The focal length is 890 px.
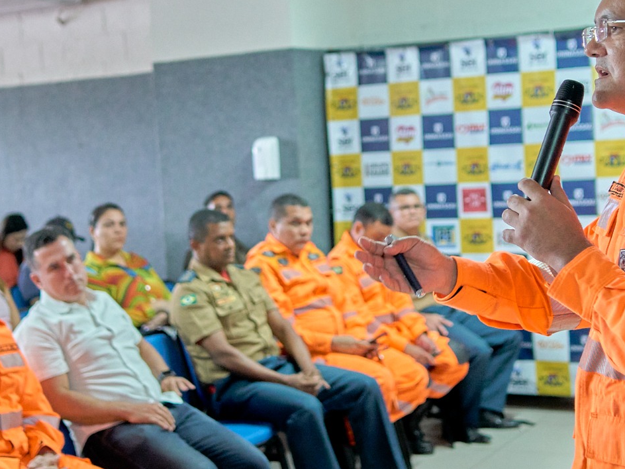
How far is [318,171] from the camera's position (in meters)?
5.34

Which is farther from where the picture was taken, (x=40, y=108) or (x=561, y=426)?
(x=40, y=108)

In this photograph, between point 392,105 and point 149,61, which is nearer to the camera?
point 392,105

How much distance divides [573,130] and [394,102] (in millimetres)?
1034

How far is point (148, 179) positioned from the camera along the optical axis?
6.74 meters

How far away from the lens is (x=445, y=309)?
481 centimetres

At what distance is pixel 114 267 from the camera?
4858 millimetres

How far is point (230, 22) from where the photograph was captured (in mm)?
5279

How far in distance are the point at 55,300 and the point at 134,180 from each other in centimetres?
375

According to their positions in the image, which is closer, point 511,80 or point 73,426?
point 73,426

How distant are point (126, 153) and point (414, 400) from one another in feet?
11.8

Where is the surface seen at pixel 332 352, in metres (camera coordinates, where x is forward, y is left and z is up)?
(4.13, -0.09, -0.55)

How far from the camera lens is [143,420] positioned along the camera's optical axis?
2988 mm

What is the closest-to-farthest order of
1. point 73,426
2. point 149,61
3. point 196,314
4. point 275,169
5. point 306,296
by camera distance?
point 73,426 → point 196,314 → point 306,296 → point 275,169 → point 149,61

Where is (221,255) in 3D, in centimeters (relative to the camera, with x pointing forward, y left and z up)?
(380, 39, -9)

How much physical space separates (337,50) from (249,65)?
53 centimetres

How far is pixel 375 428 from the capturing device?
3.61 m

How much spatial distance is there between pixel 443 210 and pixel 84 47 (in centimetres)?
338

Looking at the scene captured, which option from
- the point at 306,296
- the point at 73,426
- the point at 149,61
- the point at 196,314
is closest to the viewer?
the point at 73,426

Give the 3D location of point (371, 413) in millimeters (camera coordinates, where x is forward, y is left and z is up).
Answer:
(3624, -238, -726)

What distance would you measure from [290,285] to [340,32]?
206 cm

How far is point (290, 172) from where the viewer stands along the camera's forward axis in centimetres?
519

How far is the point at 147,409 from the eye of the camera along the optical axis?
9.89ft
